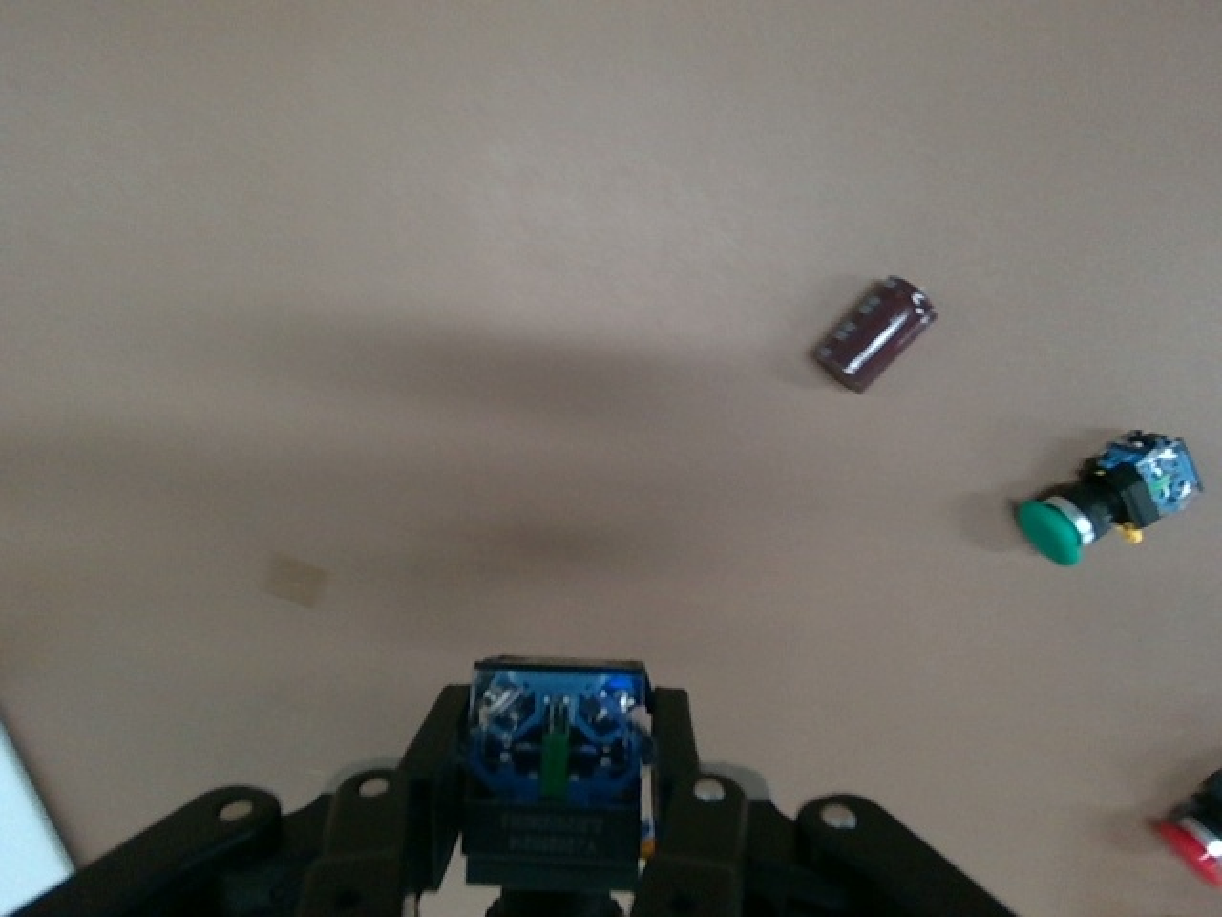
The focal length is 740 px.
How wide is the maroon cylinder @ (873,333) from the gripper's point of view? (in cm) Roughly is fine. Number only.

3

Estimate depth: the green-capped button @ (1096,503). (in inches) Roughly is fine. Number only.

15

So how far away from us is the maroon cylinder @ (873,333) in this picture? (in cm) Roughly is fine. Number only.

34

